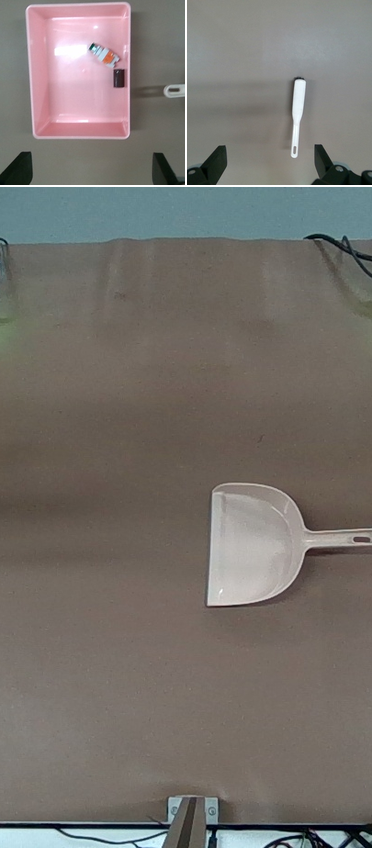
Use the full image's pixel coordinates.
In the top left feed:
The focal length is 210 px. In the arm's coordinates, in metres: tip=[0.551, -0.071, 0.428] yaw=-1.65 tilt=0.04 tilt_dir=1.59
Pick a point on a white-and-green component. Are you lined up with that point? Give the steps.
White-and-green component: pixel (103, 55)
Going straight down, the gripper lands at: (107, 95)
Offset right in the image ≈ -0.008 m
Offset up in the image ≈ 0.113 m
Image right, in the arm's axes = (cos(yaw), sin(yaw)) = (cos(-1.65), sin(-1.65)) = (-0.079, -0.997)
Image up, in the arm's axes = (-sin(yaw), cos(yaw)) = (0.997, -0.079)
Move = offset right · image right + offset up · image up = -0.008 · (-0.079, -0.997) + 0.113 · (0.997, -0.079) = (0.113, -0.001) m
New position = tip + move = (0.551, -0.071) + (0.113, -0.001) = (0.664, -0.072) m
Distance to move = √(0.113² + (-0.001)²) = 0.113 m
Lined up (within 0.02 m)? 0.113 ≥ 0.02, so no
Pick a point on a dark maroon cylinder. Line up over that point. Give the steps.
Dark maroon cylinder: pixel (118, 77)
Going straight down, the gripper lands at: (107, 95)
Offset right in the image ≈ 0.031 m
Offset up in the image ≈ 0.051 m
Image right, in the arm's axes = (cos(yaw), sin(yaw)) = (cos(-1.65), sin(-1.65)) = (-0.079, -0.997)
Image up, in the arm's axes = (-sin(yaw), cos(yaw)) = (0.997, -0.079)
Move = offset right · image right + offset up · image up = 0.031 · (-0.079, -0.997) + 0.051 · (0.997, -0.079) = (0.048, -0.035) m
New position = tip + move = (0.551, -0.071) + (0.048, -0.035) = (0.599, -0.106) m
Distance to move = √(0.048² + (-0.035)²) = 0.059 m
Already lined up (within 0.02 m)? 0.059 ≥ 0.02, so no
